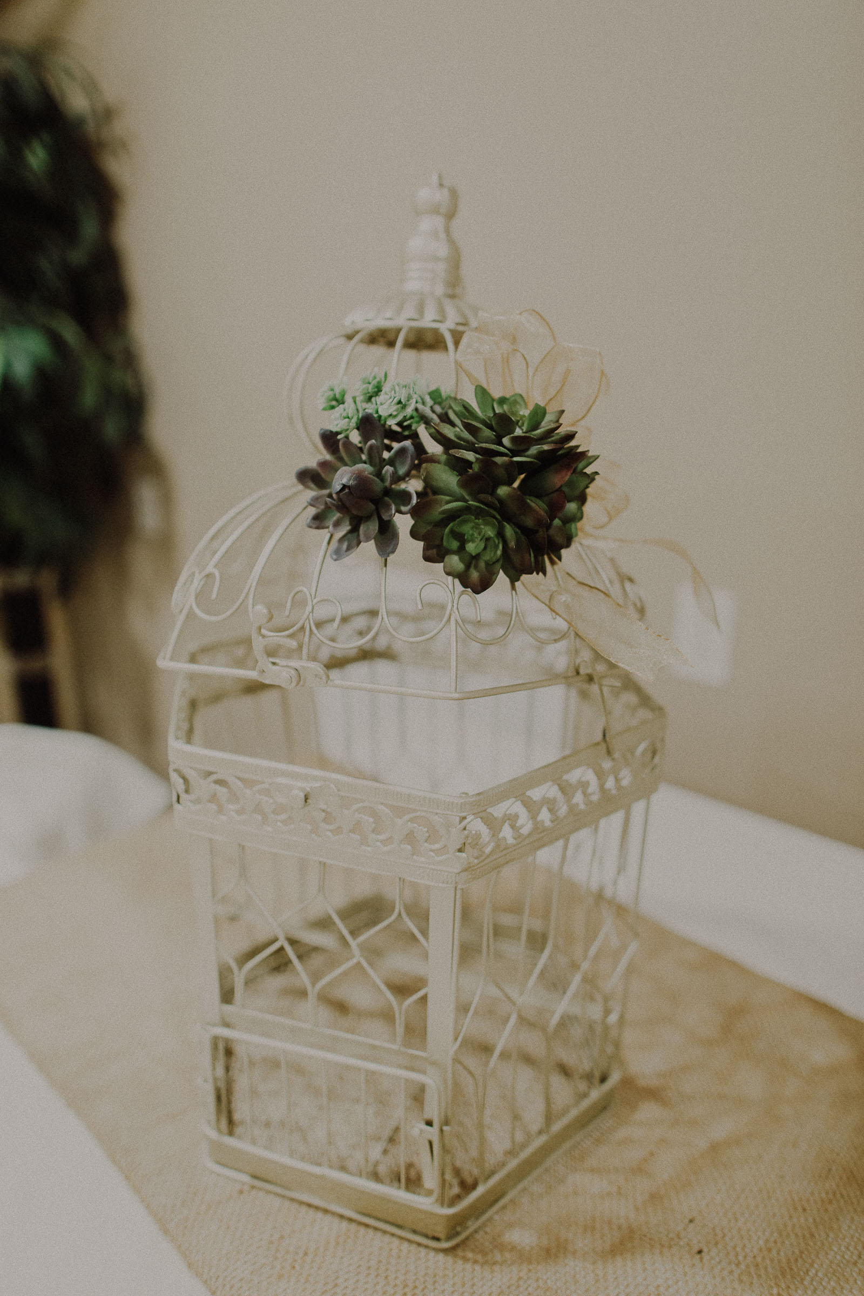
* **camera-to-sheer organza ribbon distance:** 327 mm
